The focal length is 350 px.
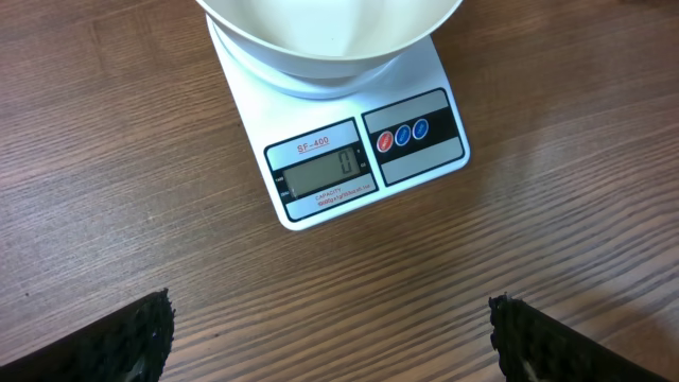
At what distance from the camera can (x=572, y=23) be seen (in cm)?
30.2

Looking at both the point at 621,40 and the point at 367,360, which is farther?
the point at 621,40

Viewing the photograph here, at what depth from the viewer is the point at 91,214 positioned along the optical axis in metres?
0.235

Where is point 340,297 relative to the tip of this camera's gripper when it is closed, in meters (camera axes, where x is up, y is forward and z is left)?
(-0.045, 0.160, -0.001)

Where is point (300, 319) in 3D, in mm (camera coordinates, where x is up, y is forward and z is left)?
(-93, 250, 29)

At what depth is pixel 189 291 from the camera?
0.241 metres

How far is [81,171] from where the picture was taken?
236 millimetres

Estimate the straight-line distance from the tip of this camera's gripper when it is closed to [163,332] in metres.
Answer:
0.047

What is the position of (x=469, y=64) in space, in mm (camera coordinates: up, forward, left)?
(106, 284, -107)

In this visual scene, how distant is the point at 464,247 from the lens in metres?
0.272

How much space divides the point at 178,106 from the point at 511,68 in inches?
10.60

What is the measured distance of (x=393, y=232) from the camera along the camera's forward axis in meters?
0.264

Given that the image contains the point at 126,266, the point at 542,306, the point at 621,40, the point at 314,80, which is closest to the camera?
the point at 314,80

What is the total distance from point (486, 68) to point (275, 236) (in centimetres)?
22.0

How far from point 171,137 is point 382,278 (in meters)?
0.186

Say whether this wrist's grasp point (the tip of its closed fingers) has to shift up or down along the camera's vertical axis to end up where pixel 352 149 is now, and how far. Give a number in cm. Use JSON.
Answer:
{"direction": "up", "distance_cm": 6.4}

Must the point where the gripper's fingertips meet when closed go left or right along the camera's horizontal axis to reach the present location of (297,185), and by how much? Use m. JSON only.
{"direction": "left", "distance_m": 0.029}

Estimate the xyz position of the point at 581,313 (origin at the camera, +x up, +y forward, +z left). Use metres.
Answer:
(-0.101, 0.282, -0.200)

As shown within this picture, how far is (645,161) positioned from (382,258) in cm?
25.4

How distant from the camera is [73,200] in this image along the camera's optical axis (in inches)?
9.22

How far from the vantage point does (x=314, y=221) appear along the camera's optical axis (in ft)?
0.790

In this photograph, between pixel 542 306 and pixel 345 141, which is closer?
pixel 345 141

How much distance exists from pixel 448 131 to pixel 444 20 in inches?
4.05

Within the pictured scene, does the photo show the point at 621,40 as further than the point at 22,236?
Yes

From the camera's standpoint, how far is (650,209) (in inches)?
11.76

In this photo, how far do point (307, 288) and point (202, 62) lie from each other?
184mm

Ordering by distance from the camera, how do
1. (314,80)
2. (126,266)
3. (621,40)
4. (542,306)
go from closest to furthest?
(314,80) → (126,266) → (542,306) → (621,40)
